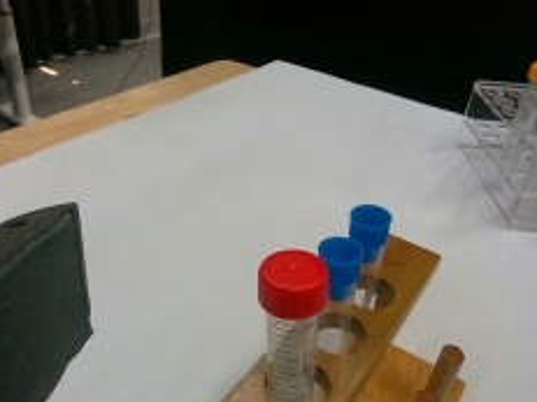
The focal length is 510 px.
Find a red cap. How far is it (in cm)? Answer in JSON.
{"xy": [294, 268], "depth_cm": 15.2}
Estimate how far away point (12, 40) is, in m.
1.659
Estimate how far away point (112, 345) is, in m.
0.285
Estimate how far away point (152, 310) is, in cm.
31.1
